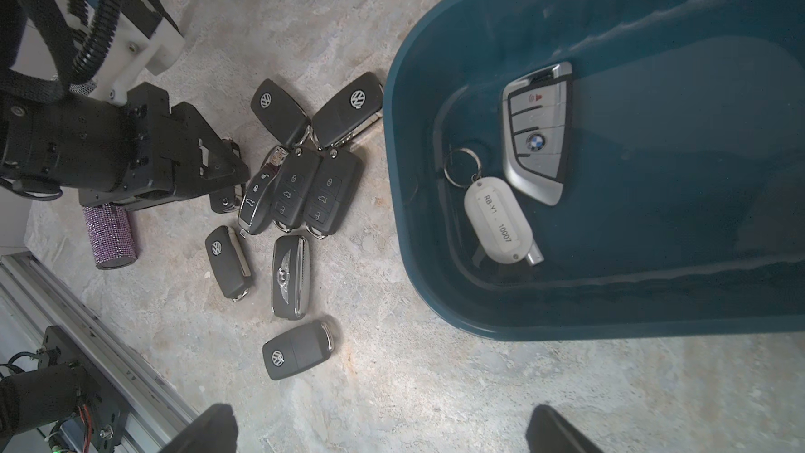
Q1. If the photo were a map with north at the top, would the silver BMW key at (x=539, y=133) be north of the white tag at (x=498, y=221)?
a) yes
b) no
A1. a)

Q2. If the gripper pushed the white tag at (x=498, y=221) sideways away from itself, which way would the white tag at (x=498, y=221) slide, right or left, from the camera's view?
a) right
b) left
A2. a)

